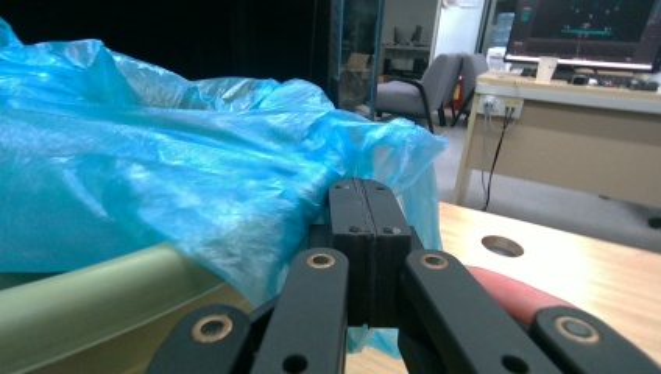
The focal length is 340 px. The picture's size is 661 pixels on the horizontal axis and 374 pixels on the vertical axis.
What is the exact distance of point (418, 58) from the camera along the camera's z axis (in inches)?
188.73

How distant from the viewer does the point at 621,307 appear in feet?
1.09

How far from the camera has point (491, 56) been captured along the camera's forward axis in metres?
3.83

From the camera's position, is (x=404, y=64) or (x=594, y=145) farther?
(x=404, y=64)

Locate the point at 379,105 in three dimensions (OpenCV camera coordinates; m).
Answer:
(0.484, -0.787, 3.273)

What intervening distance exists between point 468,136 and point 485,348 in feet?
5.38

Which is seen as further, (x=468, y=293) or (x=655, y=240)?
(x=655, y=240)

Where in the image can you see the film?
(158,178)

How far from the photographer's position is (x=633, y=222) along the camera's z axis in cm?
184.9

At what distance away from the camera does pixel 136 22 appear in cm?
111.6

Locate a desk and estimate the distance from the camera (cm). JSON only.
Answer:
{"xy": [563, 131], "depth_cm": 134.3}

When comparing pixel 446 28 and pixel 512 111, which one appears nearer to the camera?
pixel 512 111

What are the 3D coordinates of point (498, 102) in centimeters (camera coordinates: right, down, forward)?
(71.0, -35.7, 142.0)

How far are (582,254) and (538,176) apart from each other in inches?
46.98

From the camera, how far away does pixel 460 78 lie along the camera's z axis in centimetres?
363.2

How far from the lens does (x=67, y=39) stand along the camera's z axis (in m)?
0.97

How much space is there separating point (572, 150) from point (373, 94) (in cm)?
104.7

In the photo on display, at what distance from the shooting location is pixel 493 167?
151.6 centimetres

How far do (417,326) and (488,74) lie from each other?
176.2 cm
